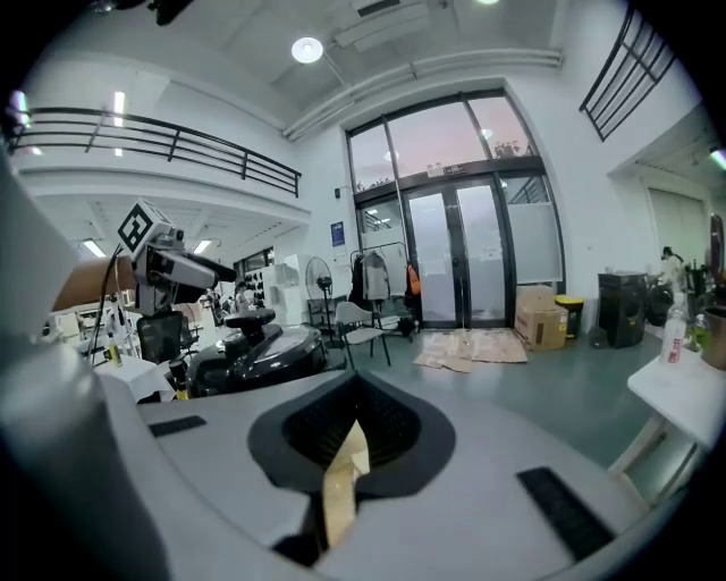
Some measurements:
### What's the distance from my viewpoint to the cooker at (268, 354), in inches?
Approx. 8.2 inches

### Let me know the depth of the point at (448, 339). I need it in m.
Approx. 2.337 meters

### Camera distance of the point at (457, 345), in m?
Approx. 2.099 meters

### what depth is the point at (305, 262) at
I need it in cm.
Approx. 355.6 centimeters

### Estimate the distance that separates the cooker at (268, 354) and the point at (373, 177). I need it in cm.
Approx. 370.8 centimeters

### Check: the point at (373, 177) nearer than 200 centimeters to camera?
Nope

